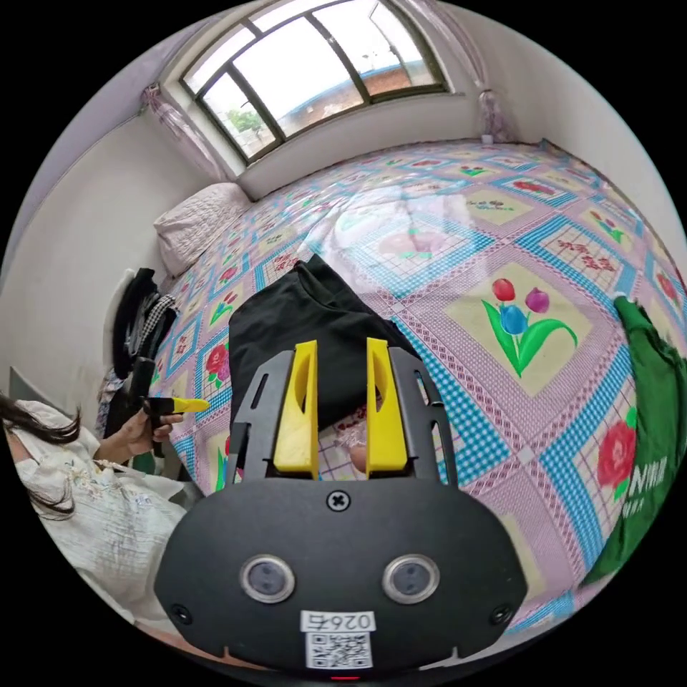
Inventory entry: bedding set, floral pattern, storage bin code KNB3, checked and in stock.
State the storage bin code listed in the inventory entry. KNB3
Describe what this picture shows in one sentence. A gripper with yellow-tipped jaws is held over dark fabric on a bed with a colourful floral cover, with a window behind and a person in a white top at the left.
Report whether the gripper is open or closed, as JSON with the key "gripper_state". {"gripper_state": "open"}
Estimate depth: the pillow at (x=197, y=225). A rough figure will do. ~1398 millimetres
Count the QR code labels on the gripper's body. One
